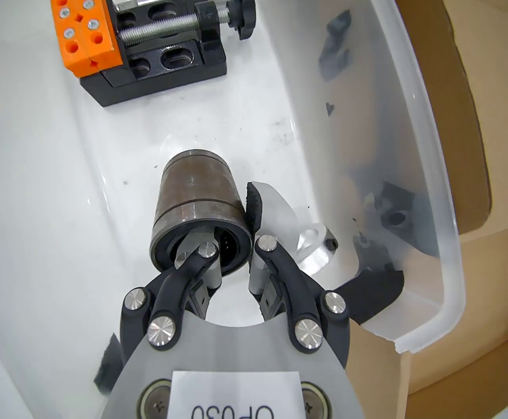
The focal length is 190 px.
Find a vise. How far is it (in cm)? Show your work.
Location: (131, 51)
Edges: (60, 53), (225, 53)
Span in the image = 225 - 60 = 165 px
Real span: about 10.3 cm
Distance = focal length * real span / span in the image = 190 * 10.3 / 165 = 11.9 cm
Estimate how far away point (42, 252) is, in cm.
14.9
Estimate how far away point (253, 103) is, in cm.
16.0
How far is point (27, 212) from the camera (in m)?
0.15
